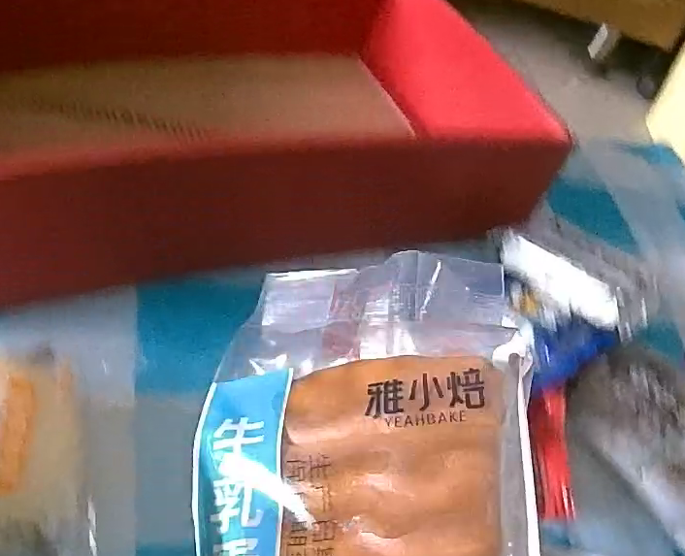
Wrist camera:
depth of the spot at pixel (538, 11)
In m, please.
1.295
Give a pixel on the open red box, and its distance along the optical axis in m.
(213, 217), 0.286 m
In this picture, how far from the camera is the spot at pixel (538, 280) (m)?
0.324
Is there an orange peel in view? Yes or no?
no
